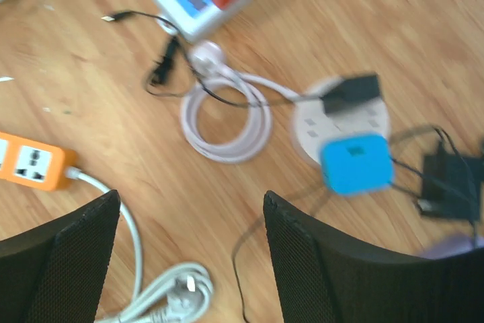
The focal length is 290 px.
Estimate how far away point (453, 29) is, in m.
0.339
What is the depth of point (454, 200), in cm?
29.5
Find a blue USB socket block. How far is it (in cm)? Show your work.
Location: (358, 171)
Endpoints: (323, 171), (390, 158)
Span in the image = √((390 - 323)² + (171 - 158)²) = 68 px
Actual span ≈ 6.7 cm
Distance from the camera = focal length · actual span / span in the image = 290 · 6.7 / 68 = 28.6 cm
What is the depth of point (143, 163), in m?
0.336
